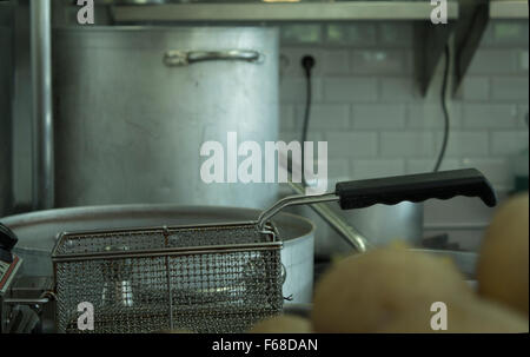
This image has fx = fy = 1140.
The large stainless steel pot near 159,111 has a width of 0.44 m.
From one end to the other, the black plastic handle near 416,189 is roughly 0.15 m.
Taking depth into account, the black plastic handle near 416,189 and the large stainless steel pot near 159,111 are 1.17 m apart.
